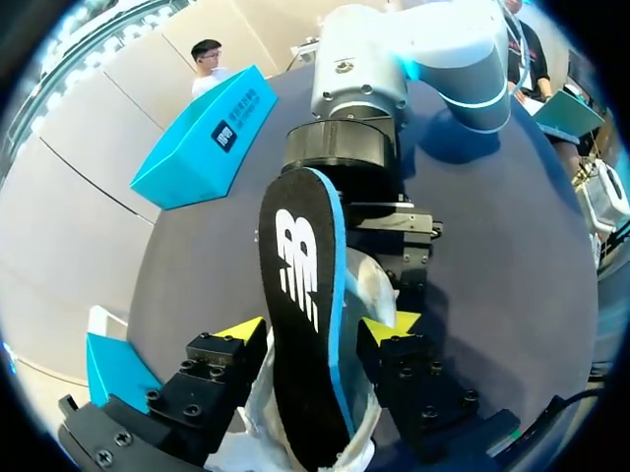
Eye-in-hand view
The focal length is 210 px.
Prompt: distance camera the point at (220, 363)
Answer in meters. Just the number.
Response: 0.069

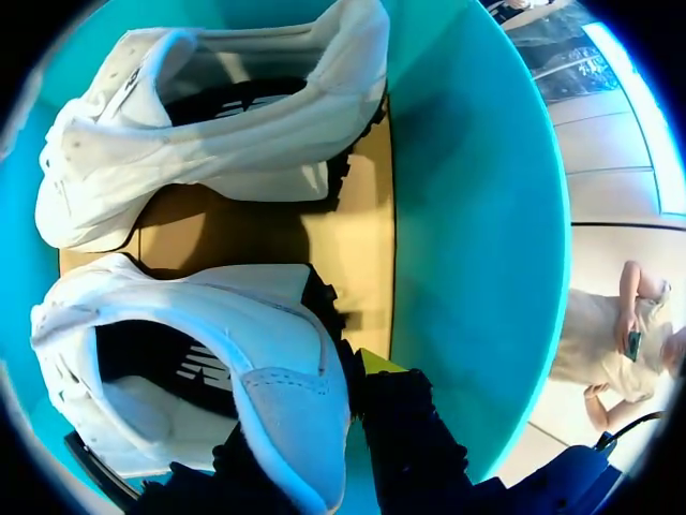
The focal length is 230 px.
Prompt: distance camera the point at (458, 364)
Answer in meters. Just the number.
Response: 0.106

